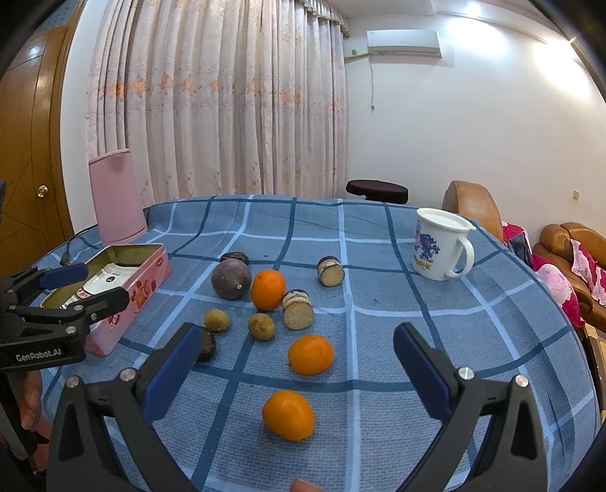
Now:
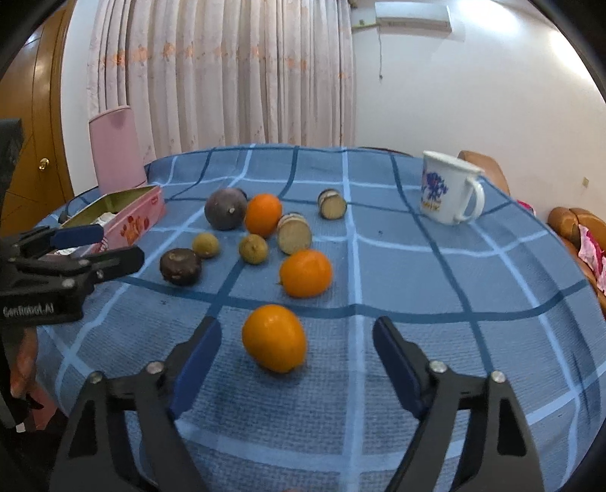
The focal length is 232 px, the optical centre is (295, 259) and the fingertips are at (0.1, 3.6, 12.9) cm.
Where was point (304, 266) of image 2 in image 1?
[309, 351]
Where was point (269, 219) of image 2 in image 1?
[274, 296]
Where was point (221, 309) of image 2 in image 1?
[238, 385]
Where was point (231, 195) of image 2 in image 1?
[236, 268]
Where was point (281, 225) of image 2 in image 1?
[286, 304]
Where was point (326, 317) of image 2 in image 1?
[328, 392]
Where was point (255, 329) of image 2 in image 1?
[273, 410]
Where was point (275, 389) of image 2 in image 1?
[290, 452]
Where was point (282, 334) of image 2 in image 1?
[295, 413]
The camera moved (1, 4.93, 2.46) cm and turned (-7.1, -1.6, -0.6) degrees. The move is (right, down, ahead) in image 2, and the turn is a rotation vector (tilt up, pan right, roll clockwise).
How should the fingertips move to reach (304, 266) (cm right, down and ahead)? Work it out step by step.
Same point in image 1: (309, 351)
Lens distortion: too large to triangulate
Depth by eye ~ 16.5 cm
Right of the camera = (x - centre x) * depth / focal length = (304 - 295) * 16.5 / 232 = 0.6 cm
Down from the camera = (y - centre y) * depth / focal length = (266 - 259) * 16.5 / 232 = 0.5 cm
Offset = (right, down, depth) - fingertips = (0.6, 0.5, 16.5) - (0.1, 3.6, 12.9) = (0.5, -3.1, 3.6) cm
Would closing now pinch that exact spot? no
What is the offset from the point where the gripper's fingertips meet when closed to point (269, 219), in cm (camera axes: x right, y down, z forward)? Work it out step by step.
Same point in image 1: (274, 296)
Lens distortion: small
Corrected for the turn = (274, 296) rotated by (7.1, 1.6, 0.6) degrees = (281, 267)
Shift in y = 267 - 219 = 48 px
Pixels from centre = 267 - 259 = 8 px
Depth = (focal length * move down - pixels from centre * move ahead) / shift = (232 * 4.93 - 8 * 2.46) / 48 = (1143.76 - 19.68) / 48 = 1124.08 / 48 = 23.4 cm
Right of the camera = (x - centre x) * depth / focal length = (269 - 295) * 23.4 / 232 = -2.6 cm
Down from the camera = (y - centre y) * depth / focal length = (219 - 259) * 23.4 / 232 = -4.0 cm
Offset = (right, down, depth) - fingertips = (-2.6, -4.0, 23.4) - (0.1, 3.6, 12.9) = (-2.7, -7.6, 10.5) cm
Would closing now pinch that exact spot? no
